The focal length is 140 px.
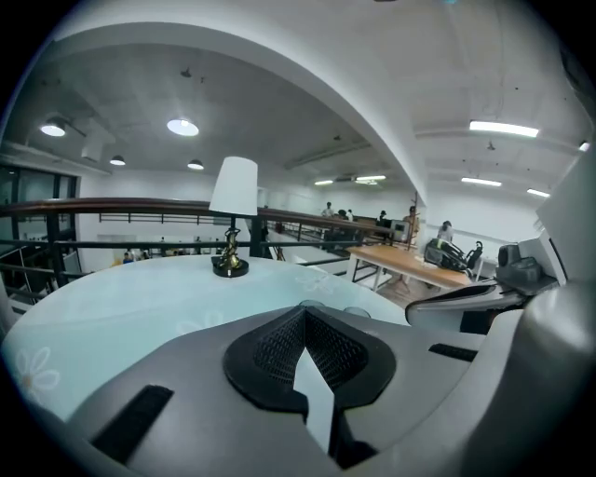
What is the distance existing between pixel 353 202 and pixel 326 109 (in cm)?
393.2

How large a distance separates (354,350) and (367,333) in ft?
0.038

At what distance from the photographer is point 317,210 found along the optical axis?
18.820ft

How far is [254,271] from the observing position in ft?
1.614

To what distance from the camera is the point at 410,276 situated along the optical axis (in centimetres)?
83.8

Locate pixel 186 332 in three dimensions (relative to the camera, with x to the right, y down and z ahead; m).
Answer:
(-0.203, 0.167, 0.181)

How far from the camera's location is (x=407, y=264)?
906 millimetres

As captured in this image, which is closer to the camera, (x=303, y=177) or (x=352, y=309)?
(x=352, y=309)

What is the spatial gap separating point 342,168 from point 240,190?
17.575 ft

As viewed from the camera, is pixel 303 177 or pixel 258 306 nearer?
pixel 258 306

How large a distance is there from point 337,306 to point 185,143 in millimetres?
5298

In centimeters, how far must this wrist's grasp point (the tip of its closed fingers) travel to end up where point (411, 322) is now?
11.0

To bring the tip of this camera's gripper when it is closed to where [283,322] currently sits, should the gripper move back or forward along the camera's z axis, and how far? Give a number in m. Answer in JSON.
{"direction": "back", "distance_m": 0.031}

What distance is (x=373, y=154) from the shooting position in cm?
354.6

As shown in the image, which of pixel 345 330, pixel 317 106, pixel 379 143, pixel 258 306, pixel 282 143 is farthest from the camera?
pixel 282 143

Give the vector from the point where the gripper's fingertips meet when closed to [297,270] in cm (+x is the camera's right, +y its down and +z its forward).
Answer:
(-2.5, 8.0, 45.5)

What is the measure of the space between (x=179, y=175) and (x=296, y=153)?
3970 millimetres

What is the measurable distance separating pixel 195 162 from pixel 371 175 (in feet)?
19.479

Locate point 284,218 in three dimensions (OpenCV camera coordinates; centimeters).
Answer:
(-11.3, -12.8, 91.9)

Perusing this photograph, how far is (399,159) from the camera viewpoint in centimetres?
190.0

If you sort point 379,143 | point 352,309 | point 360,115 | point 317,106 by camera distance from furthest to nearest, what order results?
point 317,106 > point 379,143 > point 360,115 > point 352,309

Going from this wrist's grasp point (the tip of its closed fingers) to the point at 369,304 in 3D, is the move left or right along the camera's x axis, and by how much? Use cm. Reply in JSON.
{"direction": "right", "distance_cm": 19.4}

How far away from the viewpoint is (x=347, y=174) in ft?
16.988

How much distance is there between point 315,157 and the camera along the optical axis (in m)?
4.286

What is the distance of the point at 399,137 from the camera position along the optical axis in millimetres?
1811

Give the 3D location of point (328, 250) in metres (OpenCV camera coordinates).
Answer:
(0.683, 0.315, 3.589)

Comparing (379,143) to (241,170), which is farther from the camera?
(379,143)
